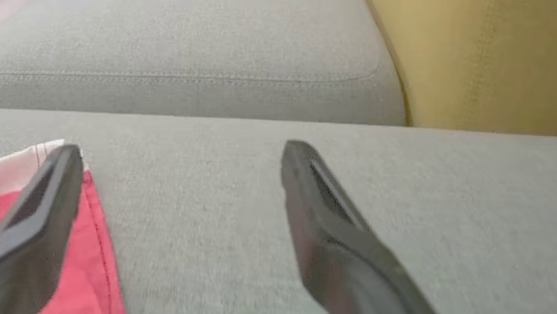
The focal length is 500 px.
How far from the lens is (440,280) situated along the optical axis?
24.5cm

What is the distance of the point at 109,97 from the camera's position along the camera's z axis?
529mm

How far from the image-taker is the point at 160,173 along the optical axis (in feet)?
0.990

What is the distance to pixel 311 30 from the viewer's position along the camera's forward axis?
0.607 meters

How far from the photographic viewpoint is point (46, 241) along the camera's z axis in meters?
0.078

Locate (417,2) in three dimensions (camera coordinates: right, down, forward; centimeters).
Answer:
(15.1, -17.1, 57.4)

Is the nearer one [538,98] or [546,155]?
[546,155]

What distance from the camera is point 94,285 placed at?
0.197m

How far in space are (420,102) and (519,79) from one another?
11.3 cm

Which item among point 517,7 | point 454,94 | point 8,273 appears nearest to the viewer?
point 8,273

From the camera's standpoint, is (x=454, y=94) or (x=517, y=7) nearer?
(x=517, y=7)

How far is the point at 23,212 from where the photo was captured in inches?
3.20

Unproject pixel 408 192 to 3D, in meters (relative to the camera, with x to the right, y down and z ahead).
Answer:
(0.072, 0.020, 0.304)

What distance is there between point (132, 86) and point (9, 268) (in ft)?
1.591

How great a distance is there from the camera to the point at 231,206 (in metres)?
0.276

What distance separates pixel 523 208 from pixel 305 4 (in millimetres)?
451

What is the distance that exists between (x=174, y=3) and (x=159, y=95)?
17.3 centimetres

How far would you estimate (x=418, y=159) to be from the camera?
343mm

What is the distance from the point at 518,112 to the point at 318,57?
19.5cm

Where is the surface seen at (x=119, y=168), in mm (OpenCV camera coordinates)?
(-100, 8, 304)

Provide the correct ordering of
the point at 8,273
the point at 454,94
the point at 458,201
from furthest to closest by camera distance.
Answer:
the point at 454,94, the point at 458,201, the point at 8,273

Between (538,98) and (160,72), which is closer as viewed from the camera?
(538,98)

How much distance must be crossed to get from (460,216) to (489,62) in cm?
23.7
